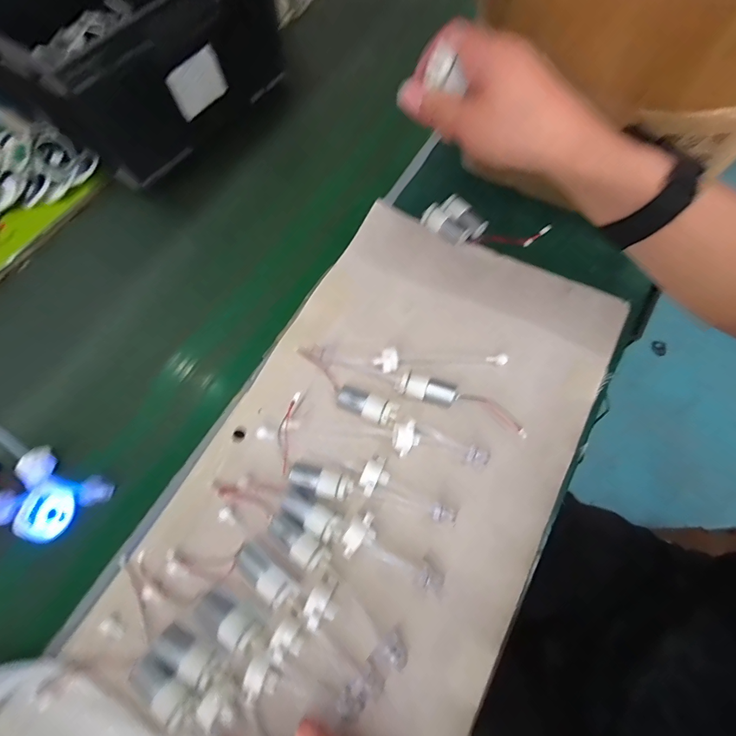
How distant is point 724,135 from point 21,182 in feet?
2.911

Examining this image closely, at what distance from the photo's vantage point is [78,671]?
337mm

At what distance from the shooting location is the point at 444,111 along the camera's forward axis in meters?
0.298

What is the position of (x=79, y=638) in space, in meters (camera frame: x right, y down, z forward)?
(-0.256, 0.240, 0.348)

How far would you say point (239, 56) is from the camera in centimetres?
59.8

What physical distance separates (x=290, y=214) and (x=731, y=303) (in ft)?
1.892

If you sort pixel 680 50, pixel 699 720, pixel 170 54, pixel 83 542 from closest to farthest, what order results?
pixel 680 50
pixel 699 720
pixel 83 542
pixel 170 54

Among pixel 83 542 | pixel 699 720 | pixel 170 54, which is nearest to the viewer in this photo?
pixel 699 720

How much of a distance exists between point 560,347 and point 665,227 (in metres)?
0.165

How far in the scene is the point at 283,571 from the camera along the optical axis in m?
0.354

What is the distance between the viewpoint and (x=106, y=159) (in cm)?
59.8

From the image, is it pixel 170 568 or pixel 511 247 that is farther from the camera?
pixel 511 247

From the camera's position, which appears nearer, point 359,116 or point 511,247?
point 511,247

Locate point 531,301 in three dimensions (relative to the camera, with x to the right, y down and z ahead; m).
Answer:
(0.192, -0.078, 0.460)

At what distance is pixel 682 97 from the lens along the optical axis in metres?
0.319

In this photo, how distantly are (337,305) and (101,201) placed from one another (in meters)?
0.427

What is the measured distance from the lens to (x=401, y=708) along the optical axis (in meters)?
0.316

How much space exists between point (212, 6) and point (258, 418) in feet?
1.879

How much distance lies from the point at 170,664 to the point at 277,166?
25.86 inches

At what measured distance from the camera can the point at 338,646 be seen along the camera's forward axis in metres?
0.337

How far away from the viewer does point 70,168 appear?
610mm

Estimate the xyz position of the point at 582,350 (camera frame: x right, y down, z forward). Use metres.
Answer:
(0.238, -0.019, 0.435)

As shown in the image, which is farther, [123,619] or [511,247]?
[511,247]
